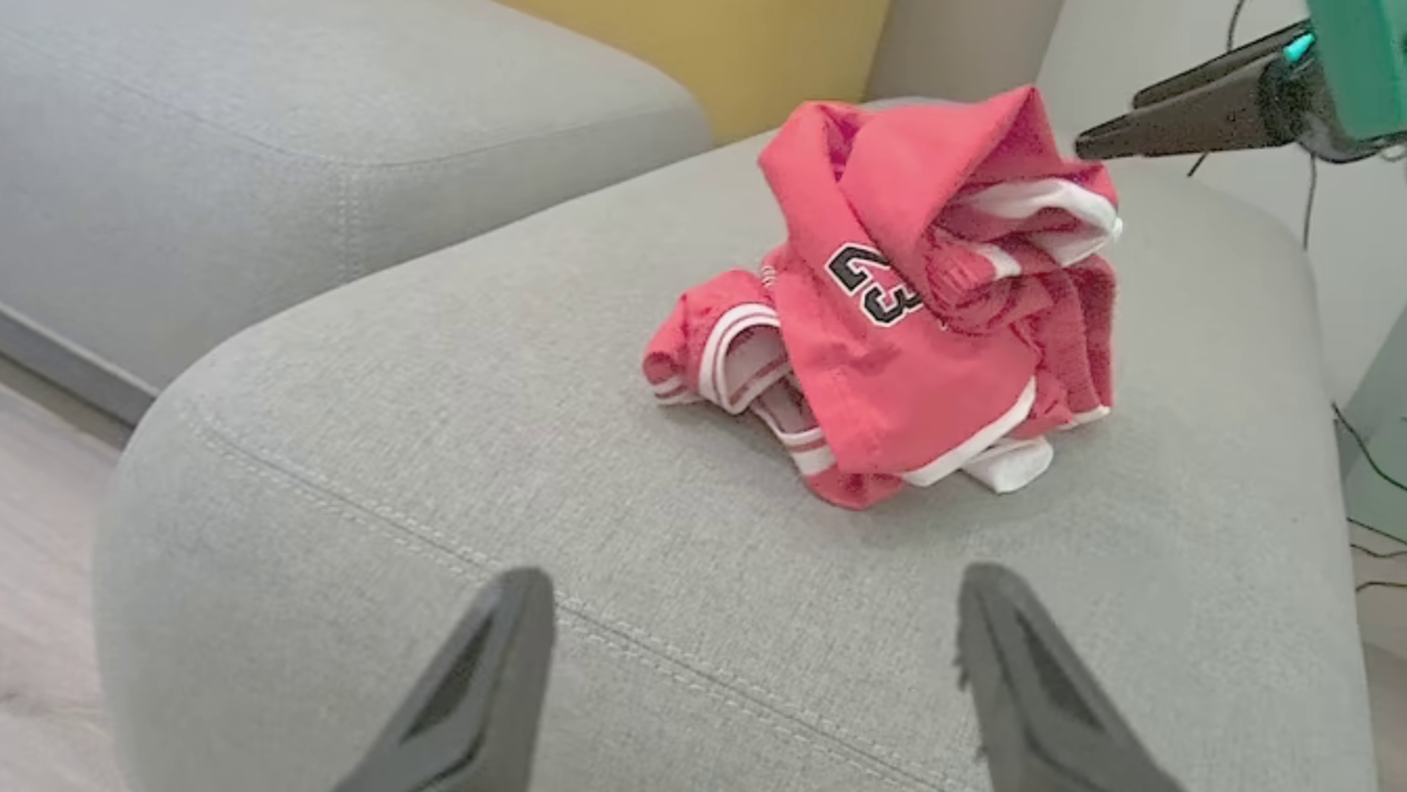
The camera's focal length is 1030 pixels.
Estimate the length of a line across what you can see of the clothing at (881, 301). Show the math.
Physical span ≈ 19.0 cm
Endpoints: (669, 318), (1115, 284)
Span in the image = √((1115 - 669)² + (318 - 284)²) = 447 px
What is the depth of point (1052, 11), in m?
1.34
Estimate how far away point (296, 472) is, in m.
0.41
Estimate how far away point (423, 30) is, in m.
0.90
